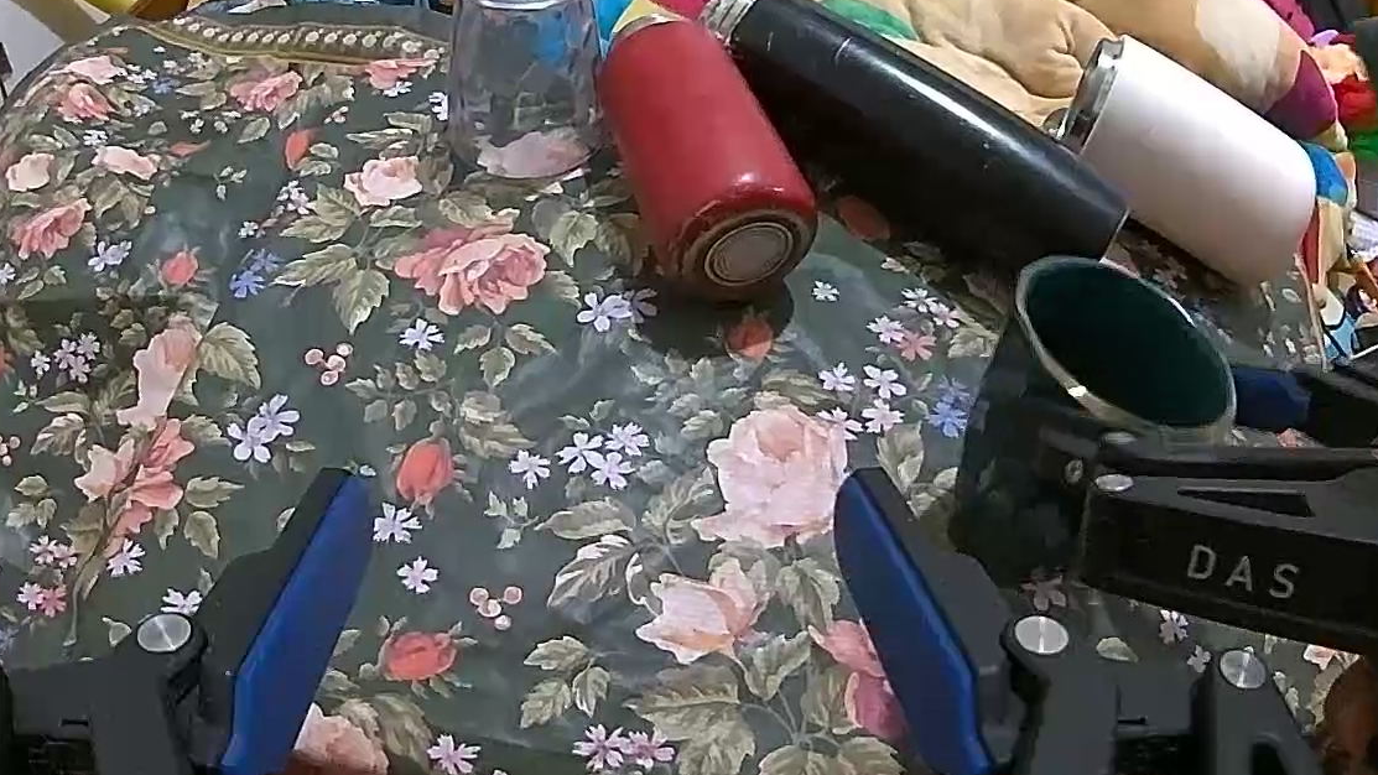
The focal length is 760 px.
need width of the red flask @ (723, 198)
(in centimetres)

About 5.6 centimeters

